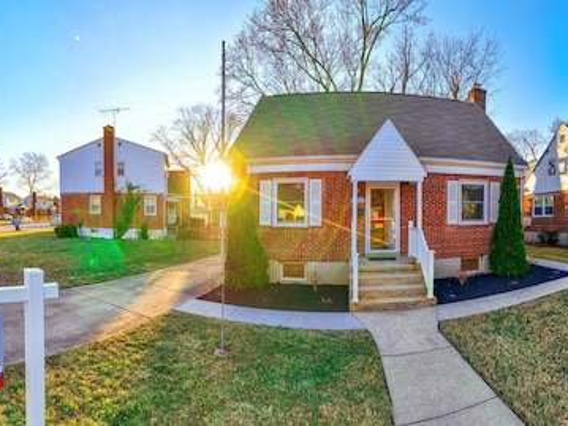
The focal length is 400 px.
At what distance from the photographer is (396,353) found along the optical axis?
248 inches

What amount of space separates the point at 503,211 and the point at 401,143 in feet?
13.7

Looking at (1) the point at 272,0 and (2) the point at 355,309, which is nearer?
(2) the point at 355,309

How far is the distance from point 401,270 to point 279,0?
19817 millimetres

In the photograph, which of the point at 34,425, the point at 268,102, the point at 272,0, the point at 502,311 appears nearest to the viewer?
the point at 34,425

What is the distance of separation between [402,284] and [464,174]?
15.3ft

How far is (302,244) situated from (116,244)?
15.5 meters

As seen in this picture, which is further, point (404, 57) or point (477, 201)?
point (404, 57)

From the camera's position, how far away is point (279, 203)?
1186 centimetres

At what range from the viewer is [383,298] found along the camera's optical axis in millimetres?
9201

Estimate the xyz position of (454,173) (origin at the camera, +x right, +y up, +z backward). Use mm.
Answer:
(5320, 1226, -12032)

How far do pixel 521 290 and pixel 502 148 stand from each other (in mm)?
5697

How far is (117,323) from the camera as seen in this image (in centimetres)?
778

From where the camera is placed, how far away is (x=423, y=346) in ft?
21.7

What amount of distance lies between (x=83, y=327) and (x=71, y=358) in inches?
64.1

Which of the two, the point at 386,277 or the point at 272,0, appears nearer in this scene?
the point at 386,277

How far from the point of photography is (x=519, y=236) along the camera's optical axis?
11.6 meters

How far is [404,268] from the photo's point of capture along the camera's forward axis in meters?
10.5

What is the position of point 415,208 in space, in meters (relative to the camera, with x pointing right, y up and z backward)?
(3.91, 0.14, -11.56)

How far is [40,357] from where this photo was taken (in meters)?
3.66

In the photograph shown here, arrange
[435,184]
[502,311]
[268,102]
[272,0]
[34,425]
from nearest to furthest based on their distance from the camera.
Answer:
[34,425], [502,311], [435,184], [268,102], [272,0]

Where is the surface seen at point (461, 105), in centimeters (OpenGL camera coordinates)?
(688, 415, -1499)

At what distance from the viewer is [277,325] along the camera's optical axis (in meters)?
7.78
